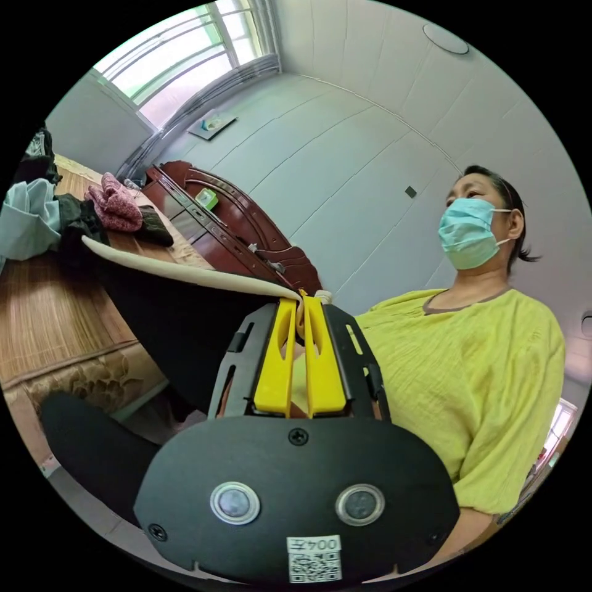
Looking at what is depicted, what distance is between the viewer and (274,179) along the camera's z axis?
54.71 inches

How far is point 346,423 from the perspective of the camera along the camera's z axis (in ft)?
0.16

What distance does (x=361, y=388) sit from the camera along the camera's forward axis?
0.217 feet

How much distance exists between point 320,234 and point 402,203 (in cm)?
92.0

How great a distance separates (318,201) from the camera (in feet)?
4.58

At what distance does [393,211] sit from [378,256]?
0.49m

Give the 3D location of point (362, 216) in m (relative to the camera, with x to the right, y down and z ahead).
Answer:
(0.566, -0.758, 1.394)

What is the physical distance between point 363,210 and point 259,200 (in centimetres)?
95.0

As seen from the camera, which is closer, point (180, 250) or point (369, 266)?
point (180, 250)

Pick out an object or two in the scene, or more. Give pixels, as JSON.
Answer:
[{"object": "pants", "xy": [179, 320]}, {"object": "bed", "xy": [55, 320]}]

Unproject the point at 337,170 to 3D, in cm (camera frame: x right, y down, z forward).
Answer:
(36.2, -125.1, 136.6)

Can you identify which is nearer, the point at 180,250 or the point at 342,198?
the point at 180,250

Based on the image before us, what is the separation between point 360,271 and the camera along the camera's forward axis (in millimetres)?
1430

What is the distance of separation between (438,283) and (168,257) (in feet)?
7.41

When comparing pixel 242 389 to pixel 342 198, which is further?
pixel 342 198

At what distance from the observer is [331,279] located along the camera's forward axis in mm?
1439

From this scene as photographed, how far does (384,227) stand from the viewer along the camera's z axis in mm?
1394

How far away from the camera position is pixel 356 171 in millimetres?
1359
